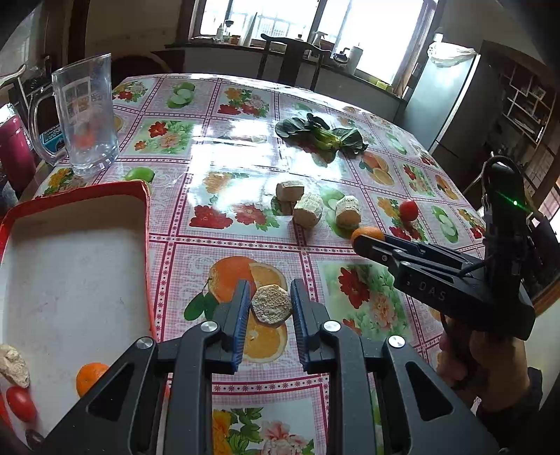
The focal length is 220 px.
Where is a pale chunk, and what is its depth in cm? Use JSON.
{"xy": [308, 210], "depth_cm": 20.8}
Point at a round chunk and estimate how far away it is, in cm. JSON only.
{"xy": [271, 302], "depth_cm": 11.3}
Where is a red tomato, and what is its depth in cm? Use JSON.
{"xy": [407, 209], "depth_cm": 27.8}
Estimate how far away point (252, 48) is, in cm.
105.7
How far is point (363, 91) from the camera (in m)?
1.30
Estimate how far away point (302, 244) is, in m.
0.21
